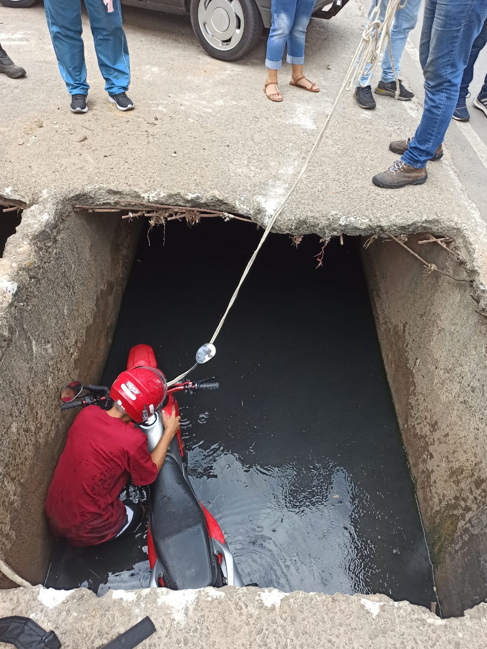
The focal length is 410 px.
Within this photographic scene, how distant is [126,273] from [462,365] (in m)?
3.67

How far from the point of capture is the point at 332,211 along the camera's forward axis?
122 inches

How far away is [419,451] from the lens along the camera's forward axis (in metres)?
3.45

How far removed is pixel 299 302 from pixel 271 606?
354cm

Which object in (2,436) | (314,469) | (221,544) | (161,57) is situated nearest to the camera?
(2,436)

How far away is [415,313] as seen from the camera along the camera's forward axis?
373 centimetres

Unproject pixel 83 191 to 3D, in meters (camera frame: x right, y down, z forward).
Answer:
(-1.22, -1.01, 3.14)

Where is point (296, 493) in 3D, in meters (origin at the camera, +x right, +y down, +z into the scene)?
(0.44, 1.42, 3.48)

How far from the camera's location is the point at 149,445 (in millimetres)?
3137

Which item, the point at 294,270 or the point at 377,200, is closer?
the point at 377,200

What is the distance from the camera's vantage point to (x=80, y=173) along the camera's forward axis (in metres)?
3.24

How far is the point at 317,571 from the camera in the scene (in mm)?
3090

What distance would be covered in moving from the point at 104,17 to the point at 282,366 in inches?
137

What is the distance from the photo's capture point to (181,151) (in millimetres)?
3549

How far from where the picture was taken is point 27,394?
105 inches

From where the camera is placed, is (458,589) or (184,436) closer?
(458,589)

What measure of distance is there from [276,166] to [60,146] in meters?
1.83

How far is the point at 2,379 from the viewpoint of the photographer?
2383 millimetres

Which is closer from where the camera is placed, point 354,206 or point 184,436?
point 354,206

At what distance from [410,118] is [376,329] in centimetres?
222

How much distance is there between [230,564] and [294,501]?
827 millimetres

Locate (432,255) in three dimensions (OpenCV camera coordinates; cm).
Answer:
(160, -59, 350)

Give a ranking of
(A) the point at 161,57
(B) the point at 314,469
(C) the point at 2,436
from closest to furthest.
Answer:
(C) the point at 2,436
(B) the point at 314,469
(A) the point at 161,57
